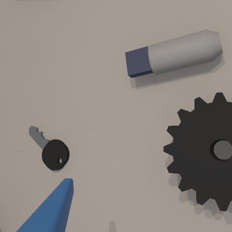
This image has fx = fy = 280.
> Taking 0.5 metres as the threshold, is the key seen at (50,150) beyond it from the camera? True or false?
false
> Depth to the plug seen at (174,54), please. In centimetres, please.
I'd say 15.0 centimetres.
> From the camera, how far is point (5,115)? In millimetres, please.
Looks like 218 millimetres.
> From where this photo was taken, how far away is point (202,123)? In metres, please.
0.135 metres from the camera.
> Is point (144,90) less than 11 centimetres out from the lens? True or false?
false
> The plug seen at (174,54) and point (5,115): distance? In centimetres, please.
About 14.1 centimetres.
